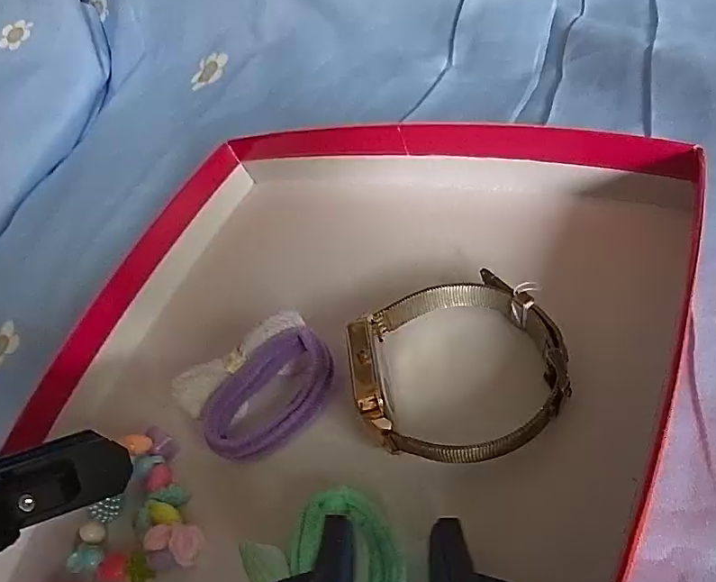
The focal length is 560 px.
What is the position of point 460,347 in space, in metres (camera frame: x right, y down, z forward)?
(0.031, 0.017, 0.165)

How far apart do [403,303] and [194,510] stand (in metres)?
0.09

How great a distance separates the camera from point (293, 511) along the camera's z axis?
0.15 metres

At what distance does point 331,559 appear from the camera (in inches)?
3.73

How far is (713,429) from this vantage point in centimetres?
12.1

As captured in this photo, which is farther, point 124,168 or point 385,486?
point 124,168

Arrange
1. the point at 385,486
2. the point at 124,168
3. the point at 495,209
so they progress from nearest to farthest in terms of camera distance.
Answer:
the point at 385,486 < the point at 495,209 < the point at 124,168

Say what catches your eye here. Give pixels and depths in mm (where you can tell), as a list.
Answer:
- purple hair tie (270,402)
- green hair tie (358,565)
- red-rimmed box (458,140): 203 mm
- colourful bead bracelet (156,519)
- gold watch (458,385): 156 mm

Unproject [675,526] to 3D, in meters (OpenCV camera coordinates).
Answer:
(0.076, 0.053, 0.107)

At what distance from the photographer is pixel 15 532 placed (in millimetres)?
121

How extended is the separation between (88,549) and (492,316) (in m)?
0.16

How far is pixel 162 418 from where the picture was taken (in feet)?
0.64

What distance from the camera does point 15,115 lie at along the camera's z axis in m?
0.56

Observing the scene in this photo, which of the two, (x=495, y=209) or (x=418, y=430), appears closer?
(x=418, y=430)

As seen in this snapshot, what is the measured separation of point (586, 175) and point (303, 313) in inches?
4.45

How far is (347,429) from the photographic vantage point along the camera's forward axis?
161 millimetres

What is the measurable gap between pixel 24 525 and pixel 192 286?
0.13 m

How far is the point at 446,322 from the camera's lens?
17.4cm
